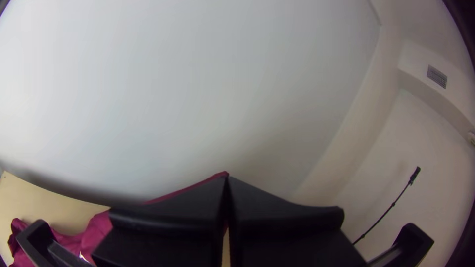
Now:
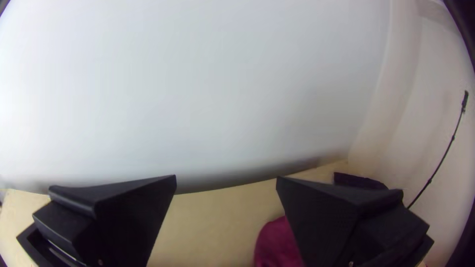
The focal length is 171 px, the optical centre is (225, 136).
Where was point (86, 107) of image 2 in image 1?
[102, 140]
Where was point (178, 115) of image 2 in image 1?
[165, 163]
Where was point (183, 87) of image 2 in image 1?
[173, 147]
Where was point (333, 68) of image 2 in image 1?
[286, 145]
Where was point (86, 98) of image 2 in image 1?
[104, 135]
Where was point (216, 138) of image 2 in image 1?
[186, 181]
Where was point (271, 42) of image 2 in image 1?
[240, 128]
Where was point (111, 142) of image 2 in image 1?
[114, 167]
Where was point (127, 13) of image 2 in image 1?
[147, 88]
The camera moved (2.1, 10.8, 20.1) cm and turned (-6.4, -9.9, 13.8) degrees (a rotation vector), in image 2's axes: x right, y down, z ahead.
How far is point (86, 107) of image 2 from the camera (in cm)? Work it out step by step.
Match in image 1: (102, 140)
Lens distortion: too large to triangulate
Depth by eye ≈ 28.0 cm
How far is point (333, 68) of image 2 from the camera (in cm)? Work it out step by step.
Match in image 1: (286, 145)
Lens distortion: too large to triangulate
Depth by eye ≈ 44.1 cm
